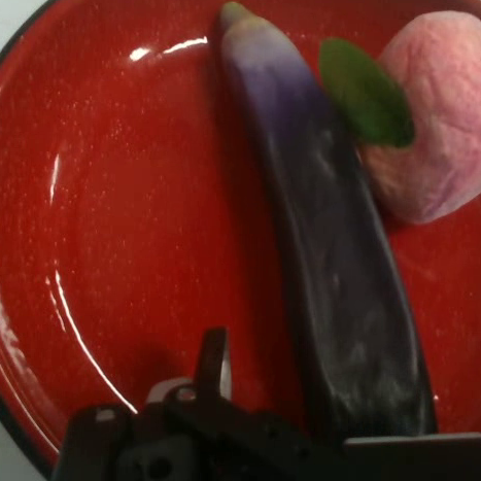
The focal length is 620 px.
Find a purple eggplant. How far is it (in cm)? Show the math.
Position in the image: (332, 266)
Edges: (276, 231), (375, 207)
Apparent span = sqrt((375 - 276)**2 + (231 - 207)**2) = 102 px
Physical span ~ 3.6 cm
Distance = focal length * physical span / apparent span = 620 * 3.6 / 102 = 21.9 cm
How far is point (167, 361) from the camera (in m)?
0.223
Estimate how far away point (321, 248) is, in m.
0.213
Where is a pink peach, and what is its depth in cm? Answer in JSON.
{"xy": [460, 110], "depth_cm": 20.8}
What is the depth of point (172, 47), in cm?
26.1
